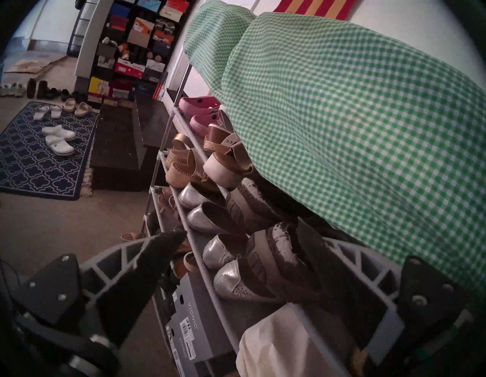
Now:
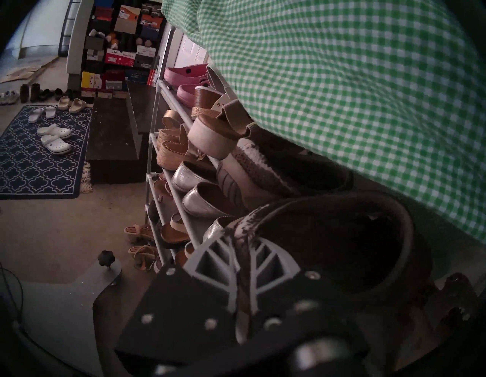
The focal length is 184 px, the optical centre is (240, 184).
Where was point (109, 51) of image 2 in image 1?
[119, 61]
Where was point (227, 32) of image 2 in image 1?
[244, 104]
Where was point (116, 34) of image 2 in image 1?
[128, 45]
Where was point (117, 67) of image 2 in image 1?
[126, 77]
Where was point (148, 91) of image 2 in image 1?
[154, 104]
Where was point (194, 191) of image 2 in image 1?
[199, 209]
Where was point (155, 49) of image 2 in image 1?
[164, 65]
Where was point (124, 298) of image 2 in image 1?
hidden
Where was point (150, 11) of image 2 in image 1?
[163, 27]
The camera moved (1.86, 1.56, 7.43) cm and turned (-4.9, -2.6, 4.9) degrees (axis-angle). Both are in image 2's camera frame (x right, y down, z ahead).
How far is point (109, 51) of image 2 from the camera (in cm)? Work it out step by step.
Match in image 1: (119, 61)
Lens distortion: too large to triangulate
Estimated depth ≈ 141.9 cm
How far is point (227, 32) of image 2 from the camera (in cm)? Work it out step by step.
Match in image 1: (244, 104)
Lens distortion: too large to triangulate
Estimated depth ≈ 16.1 cm
